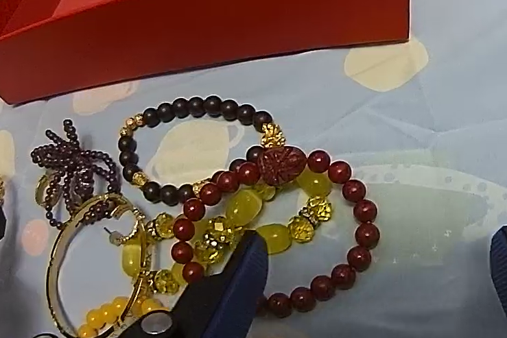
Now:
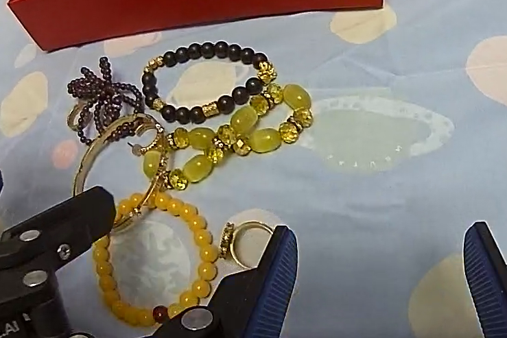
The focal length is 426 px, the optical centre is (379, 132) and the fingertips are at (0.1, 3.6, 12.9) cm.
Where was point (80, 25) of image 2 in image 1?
[47, 74]
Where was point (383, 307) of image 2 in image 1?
out of view
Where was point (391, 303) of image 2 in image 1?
out of view
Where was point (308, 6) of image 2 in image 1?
[317, 43]
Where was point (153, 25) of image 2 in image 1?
[132, 72]
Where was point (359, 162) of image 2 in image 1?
[399, 256]
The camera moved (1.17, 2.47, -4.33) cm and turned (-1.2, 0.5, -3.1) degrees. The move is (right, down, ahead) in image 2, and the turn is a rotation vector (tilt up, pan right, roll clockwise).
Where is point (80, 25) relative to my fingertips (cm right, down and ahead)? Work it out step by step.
Same point in image 1: (47, 74)
Lens distortion: too large to triangulate
Depth ~ 21.2 cm
Right of the camera ~ -18.7 cm
Down from the camera ~ -6.6 cm
Offset = (right, down, depth) - fingertips = (-18.7, -6.6, 21.2) - (0.1, 3.6, 12.9) = (-18.8, -10.2, 8.3) cm
If I closed now, would that point be between the fingertips? no
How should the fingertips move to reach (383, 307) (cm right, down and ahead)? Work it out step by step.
Same point in image 1: out of view, so can't triangulate
Depth ~ 14.8 cm
Right of the camera ~ 0.2 cm
Down from the camera ~ 6.5 cm
Offset = (right, down, depth) - fingertips = (0.2, 6.5, 14.8) - (0.1, 3.6, 12.9) = (0.1, 2.9, 1.9) cm
If I closed now, would that point be between the fingertips? no
